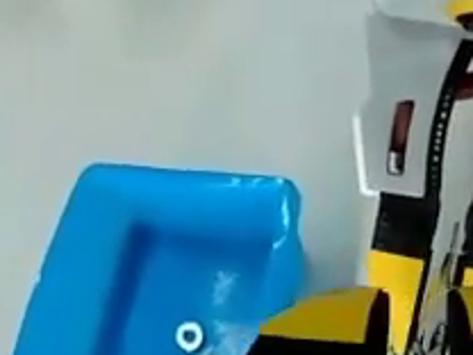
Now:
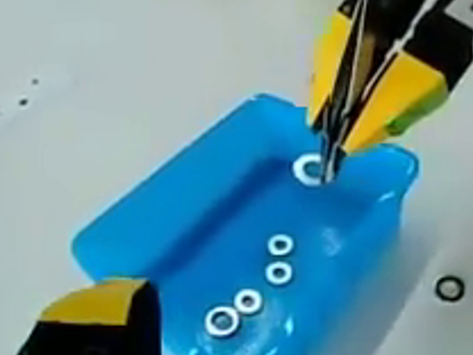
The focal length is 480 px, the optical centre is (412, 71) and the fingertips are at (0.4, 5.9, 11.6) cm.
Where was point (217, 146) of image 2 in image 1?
[77, 242]
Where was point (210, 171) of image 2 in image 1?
[84, 276]
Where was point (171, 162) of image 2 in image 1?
[40, 280]
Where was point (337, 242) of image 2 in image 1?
[247, 304]
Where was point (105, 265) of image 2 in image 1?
out of view
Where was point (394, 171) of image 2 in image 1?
[275, 208]
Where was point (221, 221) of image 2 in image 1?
[119, 329]
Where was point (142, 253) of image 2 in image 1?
out of view
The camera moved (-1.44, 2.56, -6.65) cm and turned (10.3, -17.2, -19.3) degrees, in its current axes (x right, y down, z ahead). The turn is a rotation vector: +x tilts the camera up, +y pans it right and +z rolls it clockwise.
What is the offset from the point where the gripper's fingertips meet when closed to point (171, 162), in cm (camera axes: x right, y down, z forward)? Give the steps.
Match in image 1: (40, 280)
Lens distortion: too large to triangulate
Depth ~ 24.2 cm
Right of the camera ~ -13.5 cm
Down from the camera ~ 5.1 cm
Offset = (right, down, depth) - fingertips = (-13.5, 5.1, 24.2) - (0.4, 5.9, 11.6) = (-13.9, -0.8, 12.6) cm
Between the fingers? no
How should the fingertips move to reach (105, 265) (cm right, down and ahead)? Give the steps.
Match in image 1: out of view, so can't triangulate
Depth ~ 19.9 cm
Right of the camera ~ -16.1 cm
Down from the camera ~ 10.2 cm
Offset = (right, down, depth) - fingertips = (-16.1, 10.2, 19.9) - (0.4, 5.9, 11.6) = (-16.5, 4.3, 8.3) cm
Between the fingers? no
